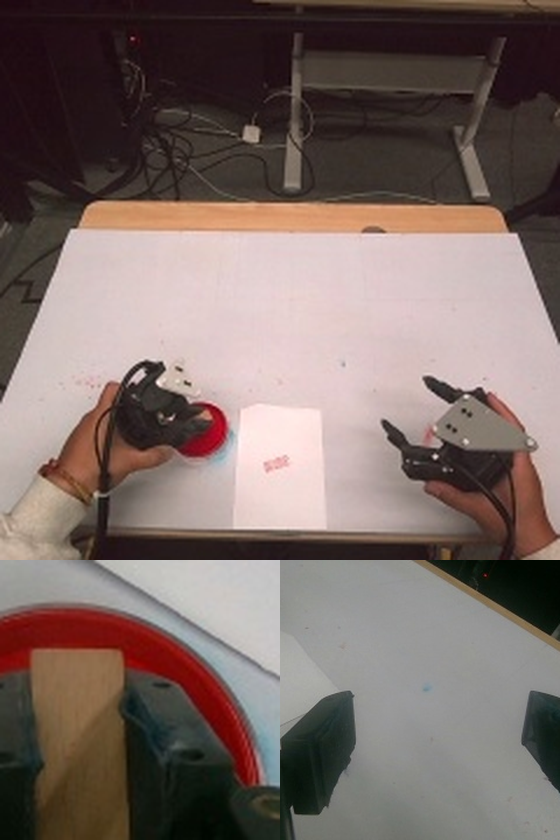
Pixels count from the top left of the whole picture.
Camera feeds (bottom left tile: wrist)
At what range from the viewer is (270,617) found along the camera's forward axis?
0.146 metres

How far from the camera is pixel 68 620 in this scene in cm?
12.1

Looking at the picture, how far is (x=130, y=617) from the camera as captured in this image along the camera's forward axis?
0.406 feet

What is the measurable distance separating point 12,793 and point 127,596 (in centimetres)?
7.5

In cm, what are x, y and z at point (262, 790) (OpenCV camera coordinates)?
(1.6, 1.3, 8.4)

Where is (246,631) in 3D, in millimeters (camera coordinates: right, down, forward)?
(24, -15, 143)

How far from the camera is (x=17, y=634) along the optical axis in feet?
0.389

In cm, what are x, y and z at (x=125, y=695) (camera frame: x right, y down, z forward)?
(-0.3, -0.1, 9.7)

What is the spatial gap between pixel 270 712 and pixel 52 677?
0.065 metres

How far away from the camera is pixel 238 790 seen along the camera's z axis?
0.273 feet

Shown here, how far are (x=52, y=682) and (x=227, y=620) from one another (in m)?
0.064

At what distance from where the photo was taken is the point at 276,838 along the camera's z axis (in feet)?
0.239

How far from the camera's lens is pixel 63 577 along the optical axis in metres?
0.139

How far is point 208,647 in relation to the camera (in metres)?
0.141

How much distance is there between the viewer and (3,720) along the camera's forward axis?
0.087 metres
